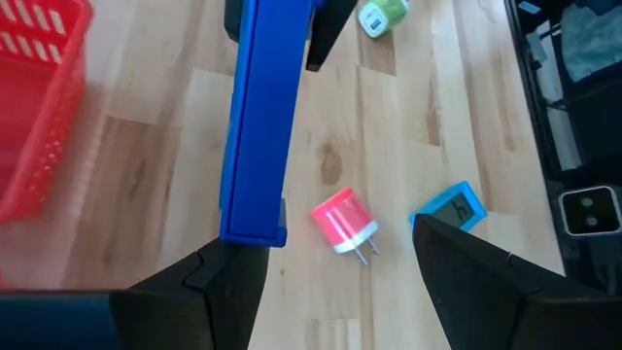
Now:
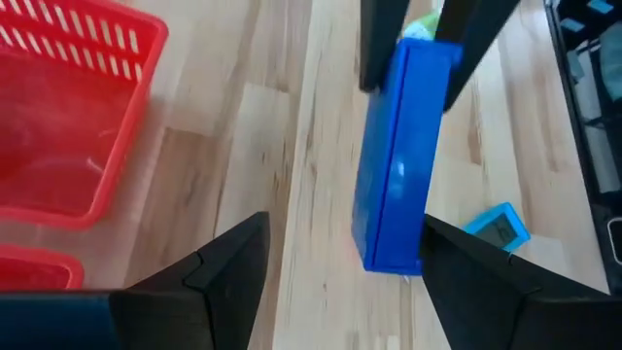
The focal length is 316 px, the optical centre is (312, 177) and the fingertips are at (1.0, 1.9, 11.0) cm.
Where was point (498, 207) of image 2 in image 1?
[456, 186]
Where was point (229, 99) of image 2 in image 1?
[176, 86]
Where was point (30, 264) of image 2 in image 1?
out of view
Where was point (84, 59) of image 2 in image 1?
[4, 43]
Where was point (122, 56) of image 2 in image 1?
[47, 39]
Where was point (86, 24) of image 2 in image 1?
[0, 4]
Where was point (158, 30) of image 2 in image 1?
[81, 8]
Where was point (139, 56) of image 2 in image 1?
[63, 38]
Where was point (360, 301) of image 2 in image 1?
[319, 287]
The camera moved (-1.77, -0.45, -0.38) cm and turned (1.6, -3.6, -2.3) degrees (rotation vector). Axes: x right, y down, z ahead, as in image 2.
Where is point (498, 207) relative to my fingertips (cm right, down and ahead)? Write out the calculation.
Match in image 1: (456, 186)
Lens distortion: small
Corrected for the turn = (456, 186) rotated by (-1.6, 3.6, 2.3) degrees = (480, 202)
Shift in x = 480 - 498 = -18 px
Pixels from centre = 480 - 312 = 168 px
Depth = (focal length · move right - pixels from centre · move ahead) / shift = (316 · (-1.77) - 168 · (-0.38)) / (-18) = (-559.32 - (-63.84)) / (-18) = -495.48 / (-18) = 27.5 cm
Right of the camera = (x - centre x) · depth / focal length = (498 - 312) · 27.5 / 316 = 16.2 cm
Down from the camera = (y - centre y) · depth / focal length = (207 - 177) · 27.5 / 316 = 2.6 cm
Offset = (right, down, depth) - fingertips = (16.2, 2.6, 27.5) - (1.0, 1.9, 11.0) = (15.2, 0.7, 16.5) cm
Between the fingers? no
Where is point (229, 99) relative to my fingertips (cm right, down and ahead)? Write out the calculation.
Match in image 1: (176, 86)
Lens distortion: small
Corrected for the turn = (176, 86) rotated by (-1.6, 3.6, 2.3) degrees = (203, 93)
Shift in x = 203 - 229 = -26 px
Pixels from centre = 203 - 312 = -109 px
Depth = (focal length · move right - pixels from centre · move ahead) / shift = (316 · (-1.77) - (-109) · (-0.38)) / (-26) = (-559.32 - 41.42) / (-26) = -600.74 / (-26) = 23.1 cm
Right of the camera = (x - centre x) · depth / focal length = (229 - 312) · 23.1 / 316 = -6.1 cm
Down from the camera = (y - centre y) · depth / focal length = (99 - 177) · 23.1 / 316 = -5.7 cm
Offset = (right, down, depth) - fingertips = (-6.1, -5.7, 23.1) - (1.0, 1.9, 11.0) = (-7.1, -7.6, 12.1) cm
Between the fingers? no
